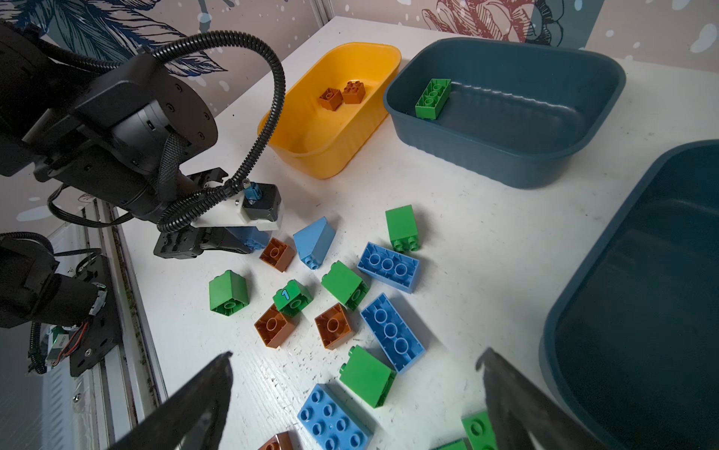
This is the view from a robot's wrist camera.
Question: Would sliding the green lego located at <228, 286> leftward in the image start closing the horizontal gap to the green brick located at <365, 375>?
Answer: No.

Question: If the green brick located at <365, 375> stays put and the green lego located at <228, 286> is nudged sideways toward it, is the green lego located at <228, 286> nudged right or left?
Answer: Right.

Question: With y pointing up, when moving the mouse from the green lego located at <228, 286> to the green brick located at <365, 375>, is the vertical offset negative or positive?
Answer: Negative.

